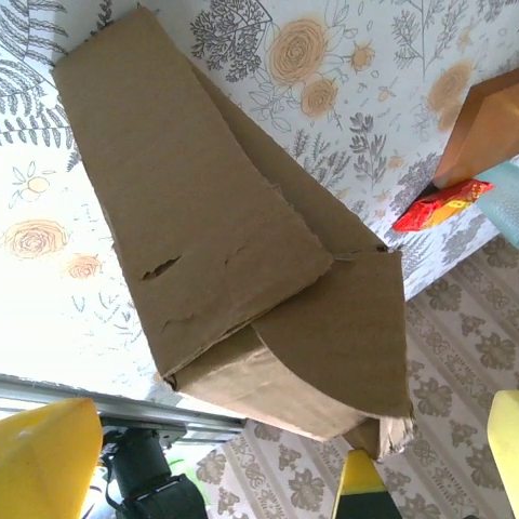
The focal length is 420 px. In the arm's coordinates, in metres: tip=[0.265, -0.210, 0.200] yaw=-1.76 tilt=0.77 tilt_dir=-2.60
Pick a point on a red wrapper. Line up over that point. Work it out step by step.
Red wrapper: pixel (442, 205)
Spot straight below the gripper: (50, 37)
Gap right in the picture ≈ 0.292 m
Gap up in the picture ≈ -0.261 m
Picture right, in the arm's axes = (cos(yaw), sin(yaw)) = (cos(-1.76), sin(-1.76)) = (-0.188, -0.982)
Picture up, in the arm's axes = (-sin(yaw), cos(yaw)) = (0.982, -0.188)
Move = gap right × picture right + gap up × picture up = 0.292 × (-0.188, -0.982) + (-0.261) × (0.982, -0.188) = (-0.311, -0.238) m
New position = tip + move = (0.265, -0.210) + (-0.311, -0.238) = (-0.046, -0.448) m
Length of the move = √((-0.311)² + (-0.238)²) = 0.392 m
Already lined up (within 0.02 m)? 0.392 ≥ 0.02, so no
